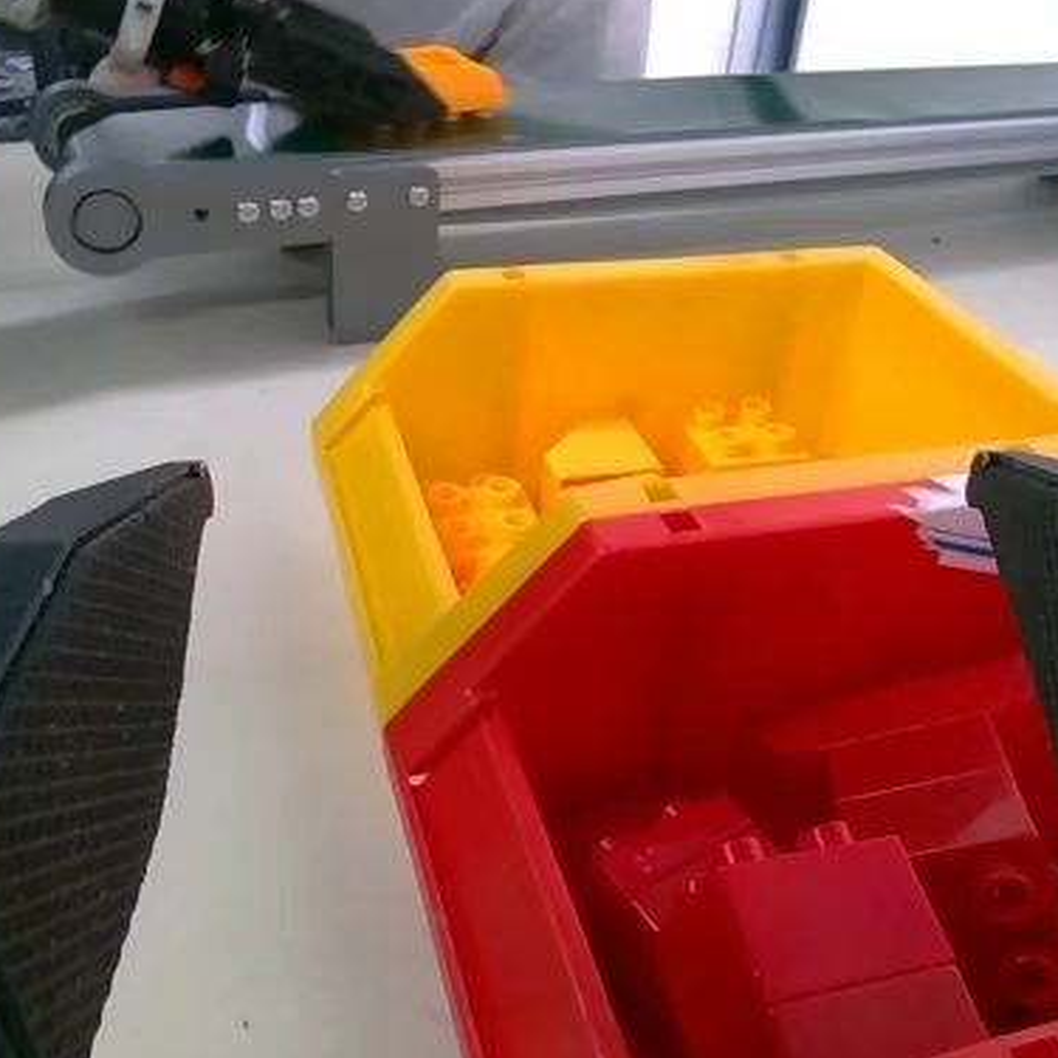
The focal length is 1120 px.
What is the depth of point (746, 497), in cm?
21.1
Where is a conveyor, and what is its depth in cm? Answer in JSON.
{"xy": [153, 181], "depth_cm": 37.7}
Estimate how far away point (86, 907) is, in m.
0.071
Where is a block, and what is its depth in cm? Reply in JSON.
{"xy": [599, 450], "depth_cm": 30.8}
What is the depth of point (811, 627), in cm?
21.5
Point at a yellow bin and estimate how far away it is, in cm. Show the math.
Position in the image: (543, 399)
Endpoints: (336, 525), (956, 304)
Apparent size = √((956 - 336)² + (525 - 304)²) = 658 px
Real size ≈ 18.0 cm
Depth = focal length · real size / apparent size = 1120 · 18.0 / 658 = 30.6 cm
